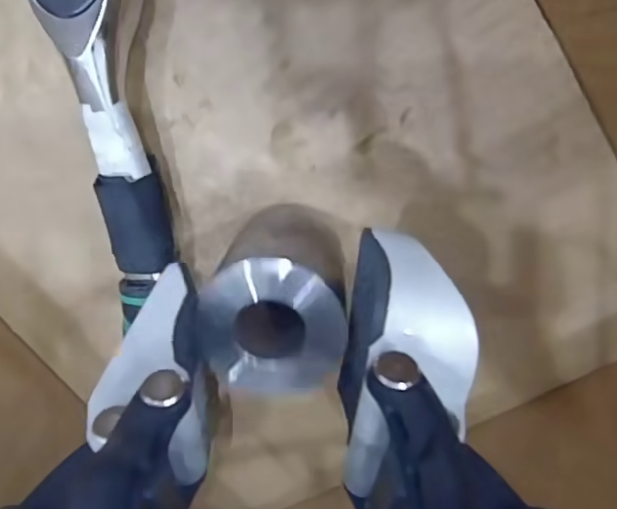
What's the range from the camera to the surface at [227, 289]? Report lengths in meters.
0.108 metres

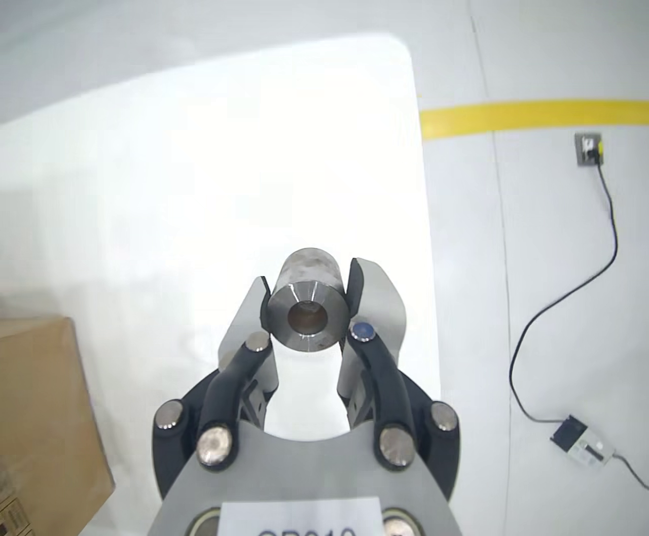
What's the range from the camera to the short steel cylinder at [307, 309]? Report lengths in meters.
0.108 metres

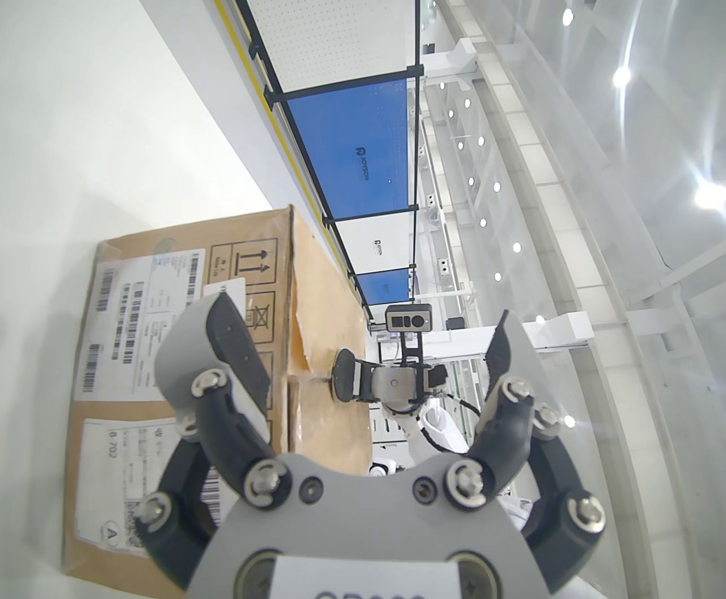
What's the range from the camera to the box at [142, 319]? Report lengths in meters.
0.183 metres

